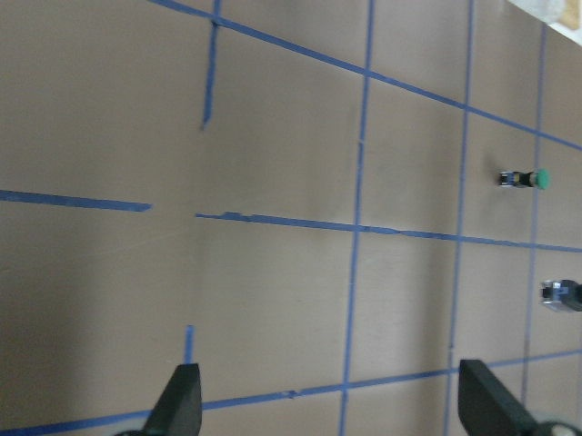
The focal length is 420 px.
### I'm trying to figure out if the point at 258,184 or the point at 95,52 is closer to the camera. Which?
the point at 95,52

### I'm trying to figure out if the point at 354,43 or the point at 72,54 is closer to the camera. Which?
the point at 72,54

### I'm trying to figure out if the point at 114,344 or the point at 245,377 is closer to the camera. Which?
the point at 114,344

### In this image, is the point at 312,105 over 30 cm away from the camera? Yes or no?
yes

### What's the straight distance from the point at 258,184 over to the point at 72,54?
25.3 cm

